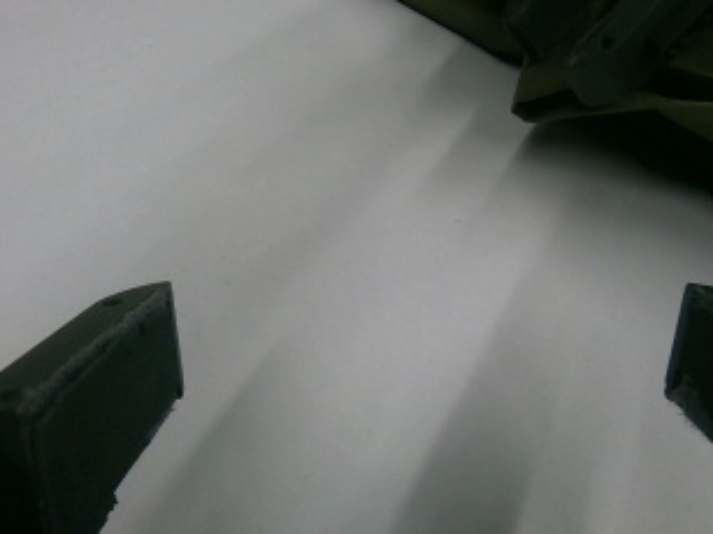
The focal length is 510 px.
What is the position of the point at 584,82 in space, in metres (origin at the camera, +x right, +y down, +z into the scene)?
(0.059, -0.048, 0.128)

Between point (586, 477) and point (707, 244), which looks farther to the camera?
point (707, 244)

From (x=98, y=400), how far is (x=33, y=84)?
145mm

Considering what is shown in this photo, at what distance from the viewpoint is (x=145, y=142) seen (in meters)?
0.16

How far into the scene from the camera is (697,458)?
0.428 feet

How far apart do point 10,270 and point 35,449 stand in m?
0.10

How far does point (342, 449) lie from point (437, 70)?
15.6cm

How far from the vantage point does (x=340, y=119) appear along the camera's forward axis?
0.18 metres

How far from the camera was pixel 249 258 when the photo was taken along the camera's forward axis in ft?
0.47

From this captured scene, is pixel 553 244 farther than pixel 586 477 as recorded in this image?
Yes

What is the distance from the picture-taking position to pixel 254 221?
14.9 centimetres

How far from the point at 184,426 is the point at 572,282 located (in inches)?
4.68

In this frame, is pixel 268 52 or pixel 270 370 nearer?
pixel 270 370

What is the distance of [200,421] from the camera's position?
0.381 ft

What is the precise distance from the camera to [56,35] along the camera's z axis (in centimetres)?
17.9

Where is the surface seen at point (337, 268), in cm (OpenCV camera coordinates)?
(-0.5, 0.0, 14.5)

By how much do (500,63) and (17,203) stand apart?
187mm

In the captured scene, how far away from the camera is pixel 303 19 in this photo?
0.21 m

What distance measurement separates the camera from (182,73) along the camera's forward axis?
7.06 inches

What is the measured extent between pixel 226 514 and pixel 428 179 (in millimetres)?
116

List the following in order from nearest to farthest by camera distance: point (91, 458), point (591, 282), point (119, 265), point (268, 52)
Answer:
point (91, 458) < point (119, 265) < point (591, 282) < point (268, 52)

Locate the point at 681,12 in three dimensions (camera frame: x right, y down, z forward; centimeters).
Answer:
(8.0, -6.3, 12.0)

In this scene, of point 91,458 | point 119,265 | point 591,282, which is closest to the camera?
point 91,458
